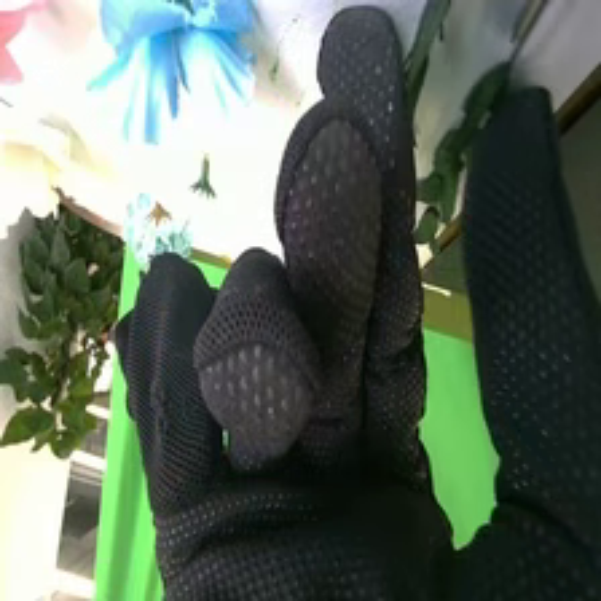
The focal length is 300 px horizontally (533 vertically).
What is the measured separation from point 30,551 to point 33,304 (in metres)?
1.43

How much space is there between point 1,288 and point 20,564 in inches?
59.00

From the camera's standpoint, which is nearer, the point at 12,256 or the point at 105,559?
the point at 105,559

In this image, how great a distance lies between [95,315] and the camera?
2559 mm

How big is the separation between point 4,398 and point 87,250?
84.4 centimetres

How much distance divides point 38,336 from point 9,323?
0.19 m

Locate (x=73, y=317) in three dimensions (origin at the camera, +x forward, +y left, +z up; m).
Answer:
(2.495, 1.908, -0.092)

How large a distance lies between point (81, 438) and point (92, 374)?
319mm

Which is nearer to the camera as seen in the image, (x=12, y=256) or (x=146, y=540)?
(x=146, y=540)

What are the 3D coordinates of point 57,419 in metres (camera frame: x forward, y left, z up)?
(2.520, 2.063, -0.575)

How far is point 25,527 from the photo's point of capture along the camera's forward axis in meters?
2.71

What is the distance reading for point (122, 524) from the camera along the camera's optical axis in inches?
47.22

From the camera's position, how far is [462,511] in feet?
3.61

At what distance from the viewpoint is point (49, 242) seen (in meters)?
2.45

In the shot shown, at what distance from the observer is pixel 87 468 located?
394.7cm

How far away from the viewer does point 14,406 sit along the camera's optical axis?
2399 millimetres

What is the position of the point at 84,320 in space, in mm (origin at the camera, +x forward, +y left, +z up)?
(2516, 1833, -105)

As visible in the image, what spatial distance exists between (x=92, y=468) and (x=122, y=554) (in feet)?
11.55

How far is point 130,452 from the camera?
121.4 cm

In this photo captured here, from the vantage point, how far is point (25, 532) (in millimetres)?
2720
